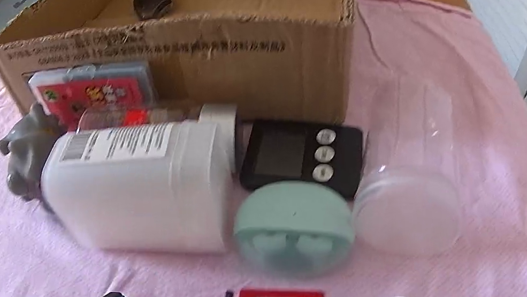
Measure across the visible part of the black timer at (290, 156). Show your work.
Actual span ≈ 6.8 cm
Opposite edges: (246, 152), (362, 164)
Span in the image = √((362 − 246)² + (164 − 152)²) = 117 px
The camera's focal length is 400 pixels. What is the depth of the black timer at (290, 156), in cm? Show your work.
Distance from the camera = focal length × actual span / span in the image = 400 × 6.8 / 117 = 23.2 cm
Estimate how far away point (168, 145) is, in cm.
16.4
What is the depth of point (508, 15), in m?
0.615
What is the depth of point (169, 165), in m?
0.160
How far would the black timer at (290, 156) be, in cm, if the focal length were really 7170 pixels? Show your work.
Distance from the camera = focal length × actual span / span in the image = 7170 × 6.8 / 117 = 416.7 cm
